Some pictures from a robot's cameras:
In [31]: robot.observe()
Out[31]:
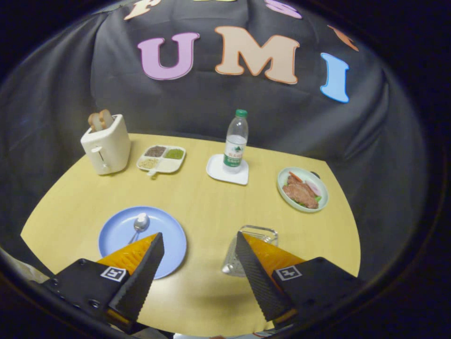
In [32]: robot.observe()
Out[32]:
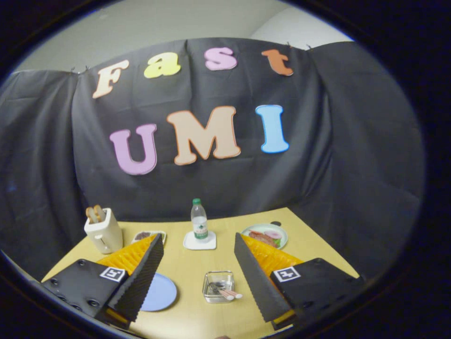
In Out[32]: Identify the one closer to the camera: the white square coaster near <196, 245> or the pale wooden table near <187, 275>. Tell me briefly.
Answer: The pale wooden table.
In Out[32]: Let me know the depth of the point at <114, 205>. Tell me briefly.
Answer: 801 mm.
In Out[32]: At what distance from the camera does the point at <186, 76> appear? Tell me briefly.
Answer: Roughly 736 mm from the viewpoint.
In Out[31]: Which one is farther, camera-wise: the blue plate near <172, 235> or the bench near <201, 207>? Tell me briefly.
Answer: The bench, by depth.
